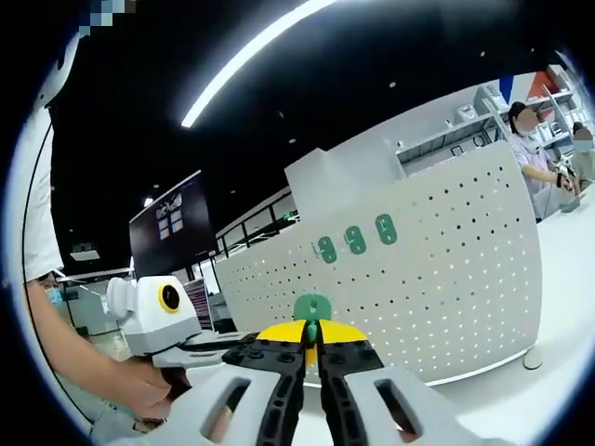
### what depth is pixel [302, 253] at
roughly 35.1cm

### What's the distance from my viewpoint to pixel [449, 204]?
roughly 22.0cm

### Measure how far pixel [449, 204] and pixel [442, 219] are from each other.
roughly 2.4cm

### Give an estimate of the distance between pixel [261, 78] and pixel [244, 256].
roughly 205.3cm

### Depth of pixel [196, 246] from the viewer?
roughly 65.7cm

